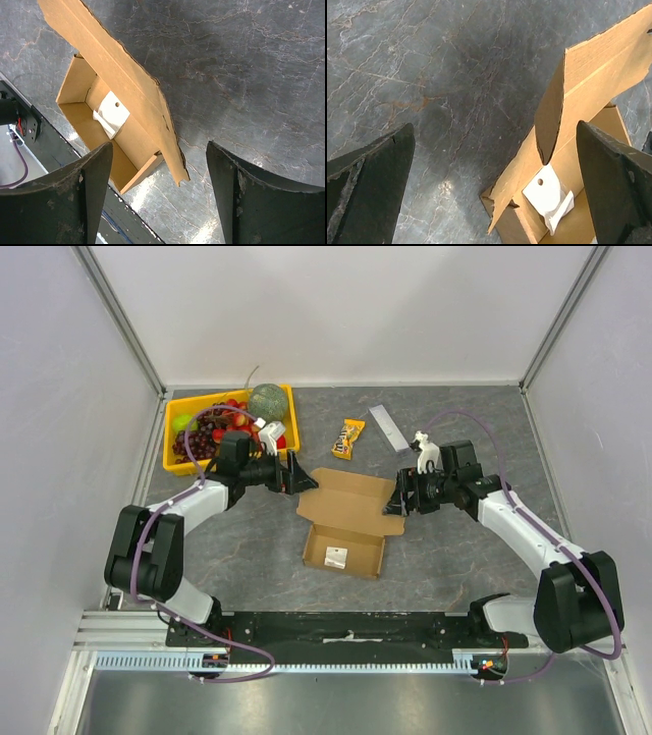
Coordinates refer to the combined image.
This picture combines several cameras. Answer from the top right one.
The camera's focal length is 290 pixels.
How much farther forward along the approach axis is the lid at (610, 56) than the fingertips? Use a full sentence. Along the gripper's pointing direction, the lid at (610, 56) lies ahead of the fingertips by 6.9 cm.
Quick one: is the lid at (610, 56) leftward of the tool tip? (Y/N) N.
